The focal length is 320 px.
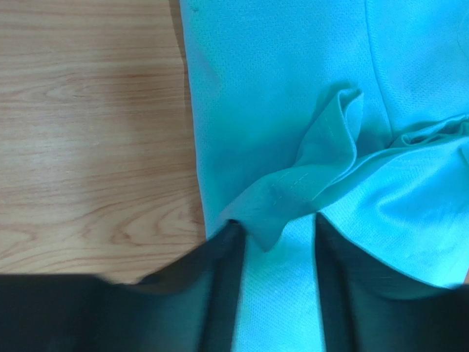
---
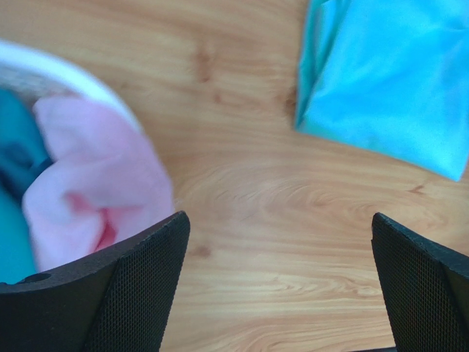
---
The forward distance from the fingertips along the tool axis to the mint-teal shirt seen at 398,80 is 209 mm.
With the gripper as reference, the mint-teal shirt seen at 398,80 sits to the right.
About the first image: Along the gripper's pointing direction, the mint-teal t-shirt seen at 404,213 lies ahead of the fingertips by 23 mm.
